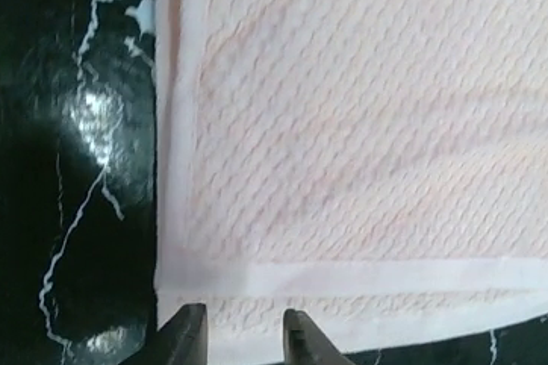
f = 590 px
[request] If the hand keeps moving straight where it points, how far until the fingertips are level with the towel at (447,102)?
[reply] About 7.6 centimetres.
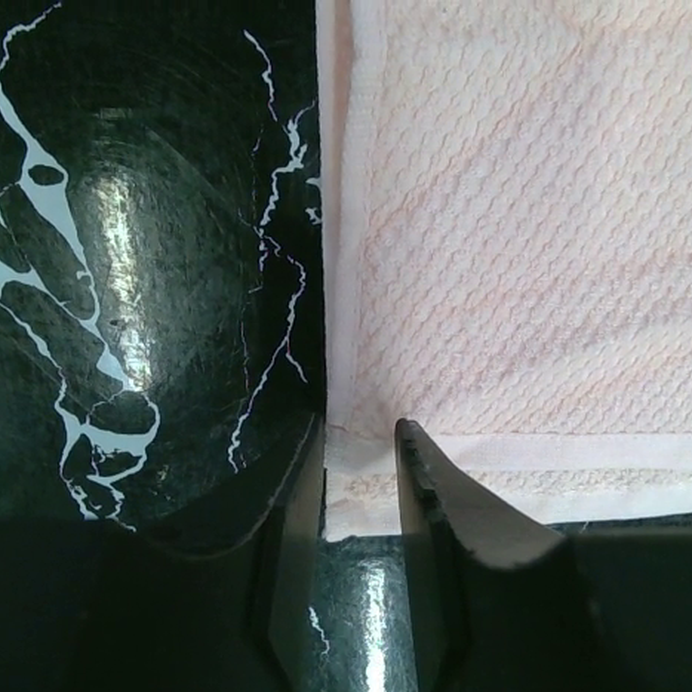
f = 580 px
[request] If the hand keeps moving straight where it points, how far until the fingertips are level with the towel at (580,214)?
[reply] About 4.5 centimetres.
